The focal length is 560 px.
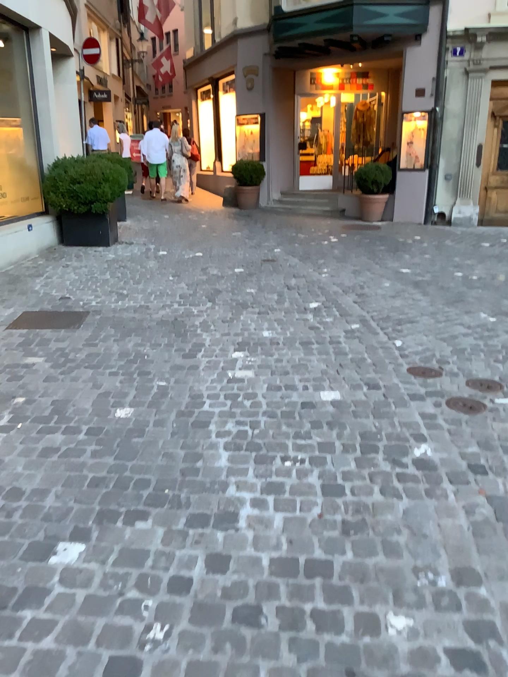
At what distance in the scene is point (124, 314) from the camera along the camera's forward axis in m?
4.47

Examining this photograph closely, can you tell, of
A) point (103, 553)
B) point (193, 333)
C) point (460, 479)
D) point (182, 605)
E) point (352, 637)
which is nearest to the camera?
point (352, 637)

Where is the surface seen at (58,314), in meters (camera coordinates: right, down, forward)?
(-1.54, -0.13, 4.43)

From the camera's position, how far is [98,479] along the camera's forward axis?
2.25 meters

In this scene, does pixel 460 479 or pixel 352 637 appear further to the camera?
pixel 460 479

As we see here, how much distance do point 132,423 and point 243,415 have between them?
0.55 meters

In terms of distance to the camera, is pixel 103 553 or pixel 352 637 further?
pixel 103 553

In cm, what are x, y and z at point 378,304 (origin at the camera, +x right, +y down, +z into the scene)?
(108, -23, 483)

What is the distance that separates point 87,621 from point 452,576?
3.58ft

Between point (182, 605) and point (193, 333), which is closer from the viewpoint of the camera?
point (182, 605)

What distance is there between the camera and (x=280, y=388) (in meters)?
3.13

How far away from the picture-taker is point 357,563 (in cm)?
179

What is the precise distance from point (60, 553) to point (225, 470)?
730 mm

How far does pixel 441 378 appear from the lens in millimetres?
3270

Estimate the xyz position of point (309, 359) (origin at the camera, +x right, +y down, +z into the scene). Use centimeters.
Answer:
(36, 18, 355)

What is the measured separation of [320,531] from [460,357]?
2057mm

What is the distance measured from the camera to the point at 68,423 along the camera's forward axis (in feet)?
8.87

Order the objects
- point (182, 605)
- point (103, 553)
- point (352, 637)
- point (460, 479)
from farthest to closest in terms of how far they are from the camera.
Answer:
point (460, 479), point (103, 553), point (182, 605), point (352, 637)

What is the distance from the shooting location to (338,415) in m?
2.81

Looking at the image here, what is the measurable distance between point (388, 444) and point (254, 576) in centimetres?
103

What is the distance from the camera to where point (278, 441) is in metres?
2.56

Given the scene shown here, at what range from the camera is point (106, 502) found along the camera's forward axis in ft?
6.87

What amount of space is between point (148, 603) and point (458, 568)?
0.96 m
